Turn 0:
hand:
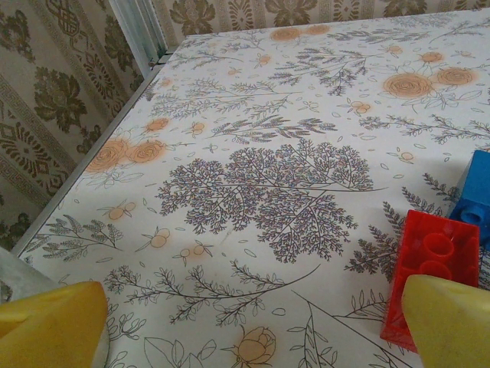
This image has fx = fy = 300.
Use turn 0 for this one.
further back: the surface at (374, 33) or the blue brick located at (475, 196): surface at (374, 33)
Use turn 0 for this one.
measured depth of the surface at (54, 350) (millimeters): 72
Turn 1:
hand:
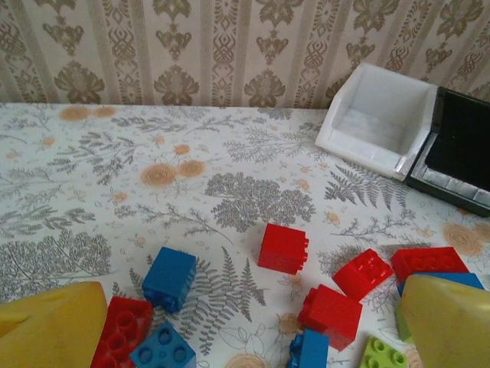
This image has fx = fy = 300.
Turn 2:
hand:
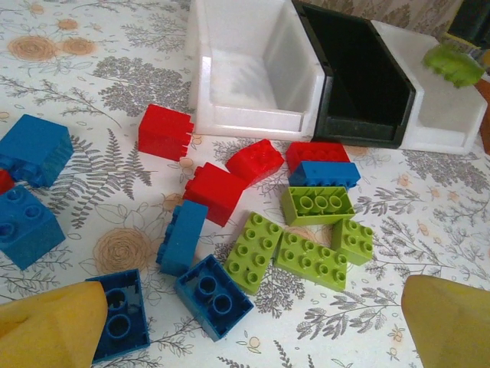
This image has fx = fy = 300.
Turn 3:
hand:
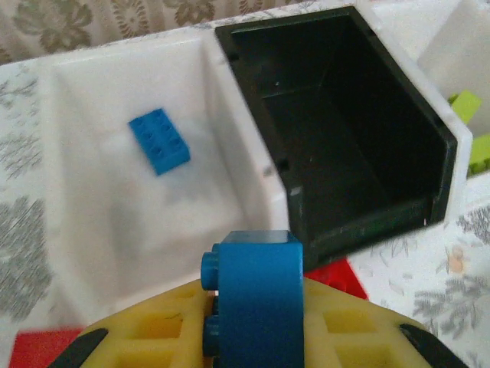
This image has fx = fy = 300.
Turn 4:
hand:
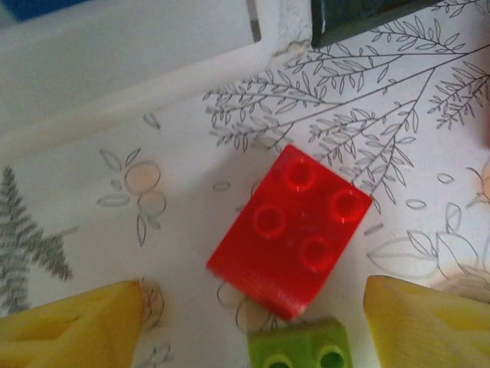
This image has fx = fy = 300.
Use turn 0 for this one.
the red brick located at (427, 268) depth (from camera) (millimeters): 138
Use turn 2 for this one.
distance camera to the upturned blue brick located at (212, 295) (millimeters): 209
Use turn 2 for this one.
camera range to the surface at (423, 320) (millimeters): 83
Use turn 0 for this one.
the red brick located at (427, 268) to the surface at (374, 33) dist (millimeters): 303
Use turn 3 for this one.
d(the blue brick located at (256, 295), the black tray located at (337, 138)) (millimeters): 234
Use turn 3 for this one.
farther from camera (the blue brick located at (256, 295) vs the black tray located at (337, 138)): black tray
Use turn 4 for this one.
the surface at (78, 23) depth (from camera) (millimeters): 66
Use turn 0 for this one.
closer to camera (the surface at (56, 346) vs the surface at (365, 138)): surface at (56, 346)
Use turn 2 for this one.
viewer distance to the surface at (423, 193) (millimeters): 362
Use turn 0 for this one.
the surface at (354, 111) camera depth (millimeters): 255
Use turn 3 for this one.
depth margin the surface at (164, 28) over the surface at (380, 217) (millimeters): 142
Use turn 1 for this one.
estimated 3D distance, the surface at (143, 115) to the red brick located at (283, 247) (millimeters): 300
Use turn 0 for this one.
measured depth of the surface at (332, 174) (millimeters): 213
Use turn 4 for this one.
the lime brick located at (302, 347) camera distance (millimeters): 90
